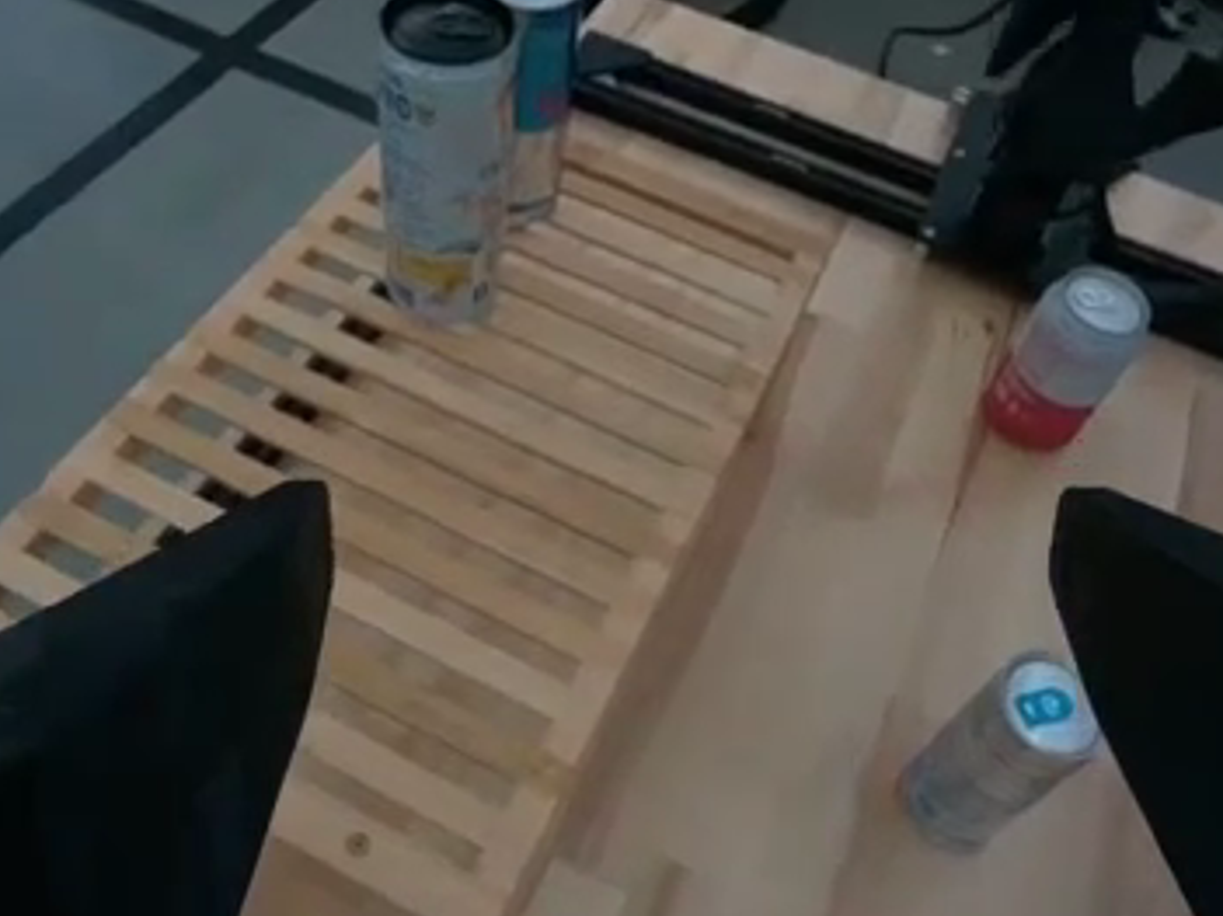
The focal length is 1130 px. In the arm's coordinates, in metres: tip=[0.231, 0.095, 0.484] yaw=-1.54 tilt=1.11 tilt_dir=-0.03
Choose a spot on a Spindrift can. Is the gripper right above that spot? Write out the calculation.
Spindrift can: pixel (1015, 740)
Going straight down, the gripper lands: below the picture
Offset right in the picture ≈ 0.210 m
Offset up in the picture ≈ 0.156 m
Picture right, in the arm's axes = (cos(yaw), sin(yaw)) = (cos(-1.54), sin(-1.54)) = (0.031, -1.000)
Picture up, in the arm's axes = (-sin(yaw), cos(yaw)) = (1.000, 0.031)
Move = offset right × picture right + offset up × picture up = 0.210 × (0.031, -1.000) + 0.156 × (1.000, 0.031) = (0.163, -0.205) m
Goal = tip + move = (0.231, 0.095) + (0.163, -0.205) = (0.394, -0.110) m
Length of the move = √(0.163² + (-0.205)²) = 0.262 m
Lined up (within 0.02 m)? 0.262 ≥ 0.02, so no
